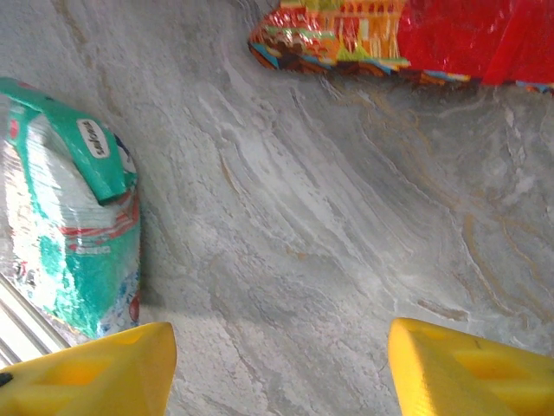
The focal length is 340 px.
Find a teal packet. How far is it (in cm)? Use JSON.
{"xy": [74, 234], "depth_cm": 16.9}
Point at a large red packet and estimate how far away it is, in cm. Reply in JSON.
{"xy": [485, 39], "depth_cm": 12.1}
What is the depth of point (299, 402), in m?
0.199
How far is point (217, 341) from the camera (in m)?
0.211
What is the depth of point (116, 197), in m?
0.181
